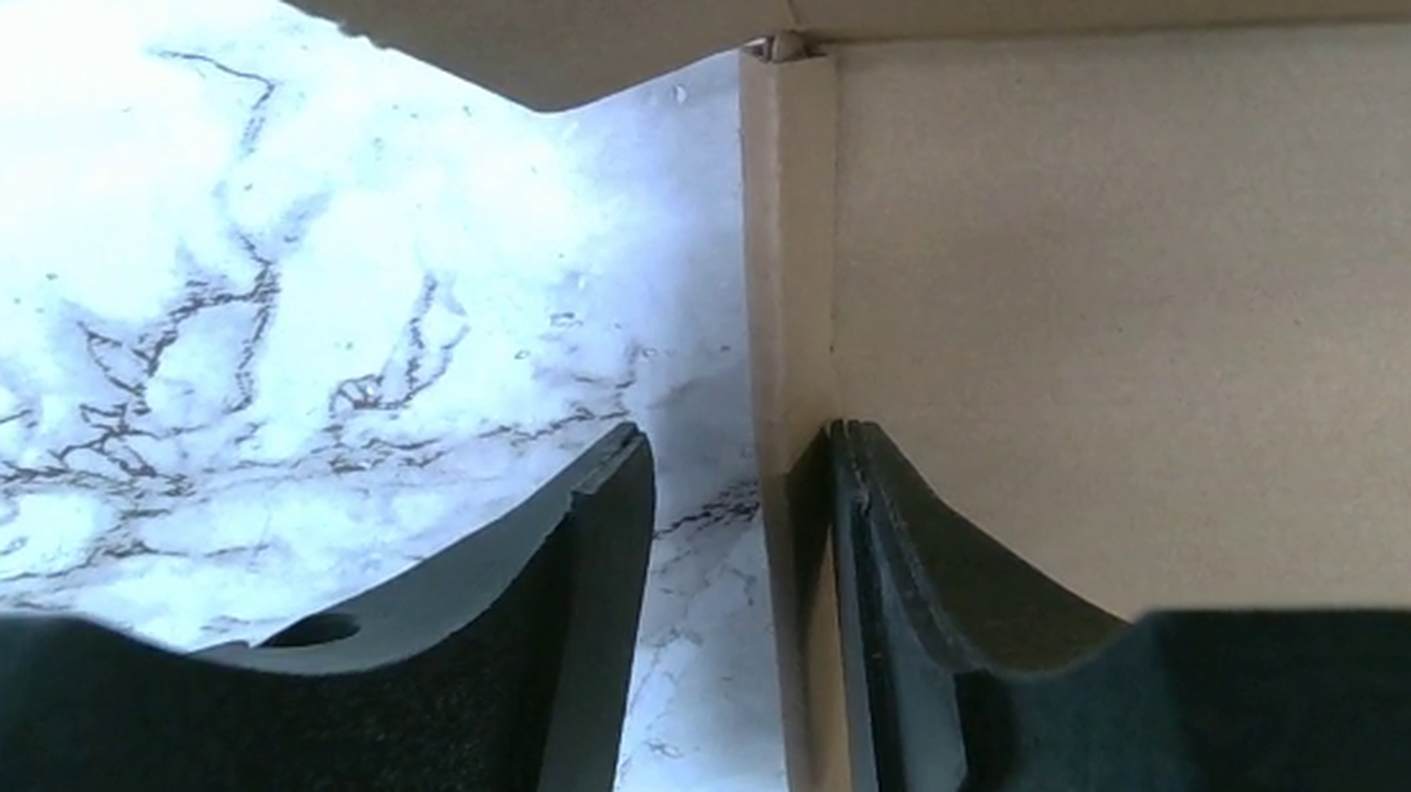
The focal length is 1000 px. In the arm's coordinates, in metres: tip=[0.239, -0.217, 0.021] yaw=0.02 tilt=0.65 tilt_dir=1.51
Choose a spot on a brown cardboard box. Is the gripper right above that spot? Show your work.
Brown cardboard box: at (1218, 306)
Where the gripper would land: (739, 421)
Offset right in the picture ≈ 0.072 m
Offset up in the picture ≈ 0.019 m
Picture right, in the arm's axes = (cos(yaw), sin(yaw)) = (cos(0.02), sin(0.02)) = (1.000, 0.020)
Picture up, in the arm's axes = (-sin(yaw), cos(yaw)) = (-0.020, 1.000)
Move = offset right × picture right + offset up × picture up = 0.072 × (1.000, 0.020) + 0.019 × (-0.020, 1.000) = (0.072, 0.020) m
New position = tip + move = (0.239, -0.217) + (0.072, 0.020) = (0.311, -0.197) m
Distance to move = √(0.072² + 0.020²) = 0.075 m
Lined up (within 0.02 m)? 0.075 ≥ 0.02, so no
